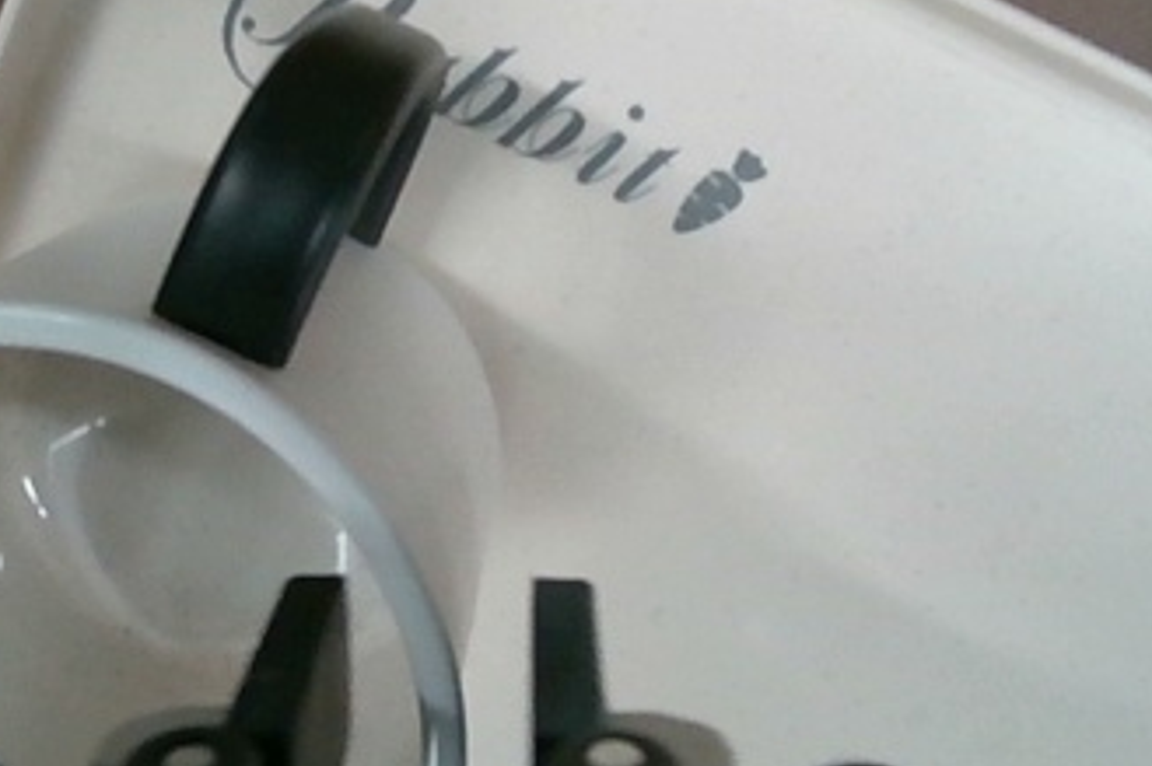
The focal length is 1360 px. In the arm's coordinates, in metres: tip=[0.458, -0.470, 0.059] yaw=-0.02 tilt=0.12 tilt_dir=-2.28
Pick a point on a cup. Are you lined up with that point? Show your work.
Cup: pixel (19, 599)
Going straight down, the gripper lands at: (433, 705)
Error right in the image ~ -0.073 m
Error up in the image ~ -0.010 m (as if seen from straight overhead; perspective puts the point's pixel above the landing spot)
Image right, in the arm's axes = (cos(yaw), sin(yaw)) = (cos(-0.02), sin(-0.02)) = (1.000, -0.020)
Image up, in the arm's axes = (-sin(yaw), cos(yaw)) = (0.020, 1.000)
Move = error right * image right + error up * image up = -0.073 * (1.000, -0.020) + (-0.010) * (0.020, 1.000) = (-0.073, -0.009) m
New position = tip + move = (0.458, -0.470) + (-0.073, -0.009) = (0.385, -0.479) m
Distance to move = sqrt((-0.073)**2 + (-0.009)**2) = 0.074 m
Lined up (within 0.02 m)? 0.074 >= 0.02, so no
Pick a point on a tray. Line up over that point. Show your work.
Tray: pixel (1069, 386)
Going straight down, the gripper lands at: (433, 705)
Error right in the image ~ 0.093 m
Error up in the image ~ 0.022 m
Image right, in the arm's axes = (cos(yaw), sin(yaw)) = (cos(-0.02), sin(-0.02)) = (1.000, -0.020)
Image up, in the arm's axes = (-sin(yaw), cos(yaw)) = (0.020, 1.000)
Move = error right * image right + error up * image up = 0.093 * (1.000, -0.020) + 0.022 * (0.020, 1.000) = (0.093, 0.020) m
New position = tip + move = (0.458, -0.470) + (0.093, 0.020) = (0.551, -0.450) m
Distance to move = sqrt(0.093**2 + 0.020**2) = 0.095 m
Lined up already (within 0.02 m)? 0.095 >= 0.02, so no
